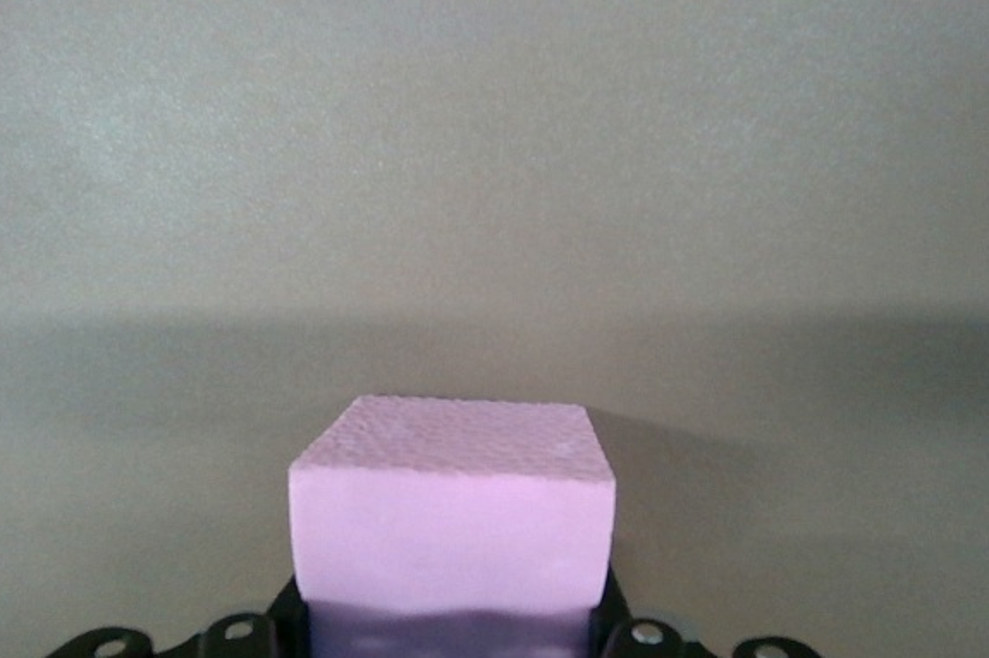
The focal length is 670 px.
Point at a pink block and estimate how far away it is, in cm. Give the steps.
Location: (437, 505)
Endpoints: (291, 505), (613, 505)
Apparent span = 613 - 291 = 322 px
Real span ~ 5.7 cm
Depth = focal length * real span / apparent span = 670 * 5.7 / 322 = 11.9 cm
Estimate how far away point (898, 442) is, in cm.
17.0
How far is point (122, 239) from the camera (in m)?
0.177
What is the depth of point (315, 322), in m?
0.176
